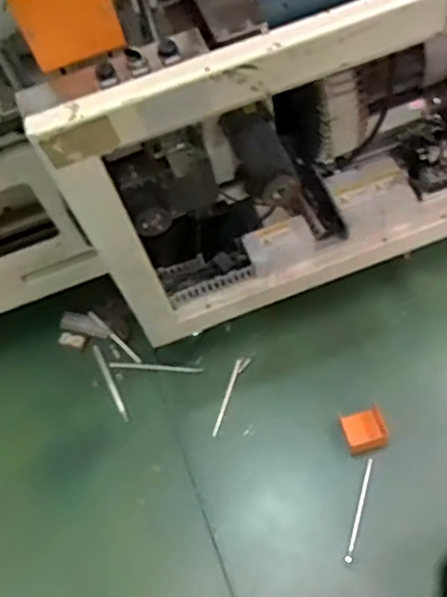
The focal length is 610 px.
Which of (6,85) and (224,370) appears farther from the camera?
(224,370)

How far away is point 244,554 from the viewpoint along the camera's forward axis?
1388 mm

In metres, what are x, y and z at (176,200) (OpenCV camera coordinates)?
(-0.102, -0.212, 1.368)

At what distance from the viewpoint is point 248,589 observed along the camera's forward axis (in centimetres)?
135.3

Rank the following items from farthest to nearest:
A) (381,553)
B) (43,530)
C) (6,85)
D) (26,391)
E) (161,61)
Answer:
(26,391) > (43,530) > (381,553) > (6,85) > (161,61)

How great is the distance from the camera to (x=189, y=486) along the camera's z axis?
58.70 inches

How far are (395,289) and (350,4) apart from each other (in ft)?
2.644

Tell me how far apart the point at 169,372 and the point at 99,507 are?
0.388m

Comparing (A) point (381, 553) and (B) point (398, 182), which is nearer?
(A) point (381, 553)

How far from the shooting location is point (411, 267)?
161.0 cm

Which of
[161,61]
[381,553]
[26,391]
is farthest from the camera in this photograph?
[26,391]

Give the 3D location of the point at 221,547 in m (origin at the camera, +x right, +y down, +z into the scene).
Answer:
(-0.006, 0.589, 1.404)

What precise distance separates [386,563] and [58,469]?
864 millimetres

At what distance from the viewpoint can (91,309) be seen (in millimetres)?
1760

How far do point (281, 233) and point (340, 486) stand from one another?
0.622 m

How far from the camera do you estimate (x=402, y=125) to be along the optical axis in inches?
62.61

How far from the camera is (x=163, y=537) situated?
1.433 metres

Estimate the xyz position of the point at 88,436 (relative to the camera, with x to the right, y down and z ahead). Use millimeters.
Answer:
(-357, 368, 1616)

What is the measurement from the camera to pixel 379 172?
5.074 ft

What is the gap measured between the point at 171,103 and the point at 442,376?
992 mm

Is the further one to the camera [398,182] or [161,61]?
[398,182]

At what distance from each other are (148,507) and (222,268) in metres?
0.615

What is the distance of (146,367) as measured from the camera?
1.653 m
